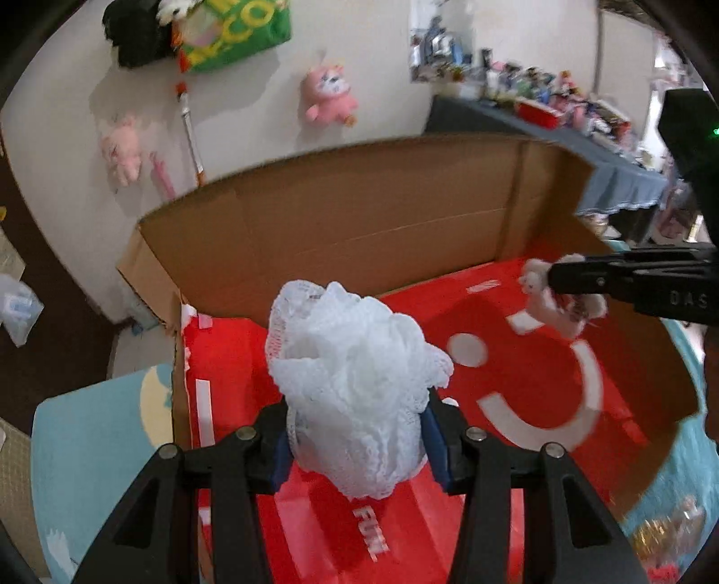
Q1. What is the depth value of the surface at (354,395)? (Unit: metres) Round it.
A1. 0.08 metres

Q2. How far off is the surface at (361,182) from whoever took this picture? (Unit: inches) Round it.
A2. 6 inches

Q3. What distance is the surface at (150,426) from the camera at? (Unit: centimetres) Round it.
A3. 18 centimetres

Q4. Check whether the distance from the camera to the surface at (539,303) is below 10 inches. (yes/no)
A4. yes

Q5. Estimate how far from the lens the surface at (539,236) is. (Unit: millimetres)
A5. 253 millimetres

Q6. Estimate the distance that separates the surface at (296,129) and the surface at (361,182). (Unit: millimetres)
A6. 912 millimetres

